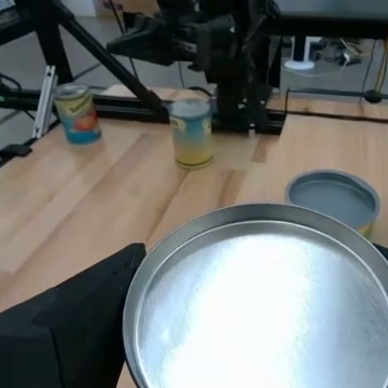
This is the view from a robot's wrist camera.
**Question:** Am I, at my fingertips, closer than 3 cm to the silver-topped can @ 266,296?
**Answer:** yep

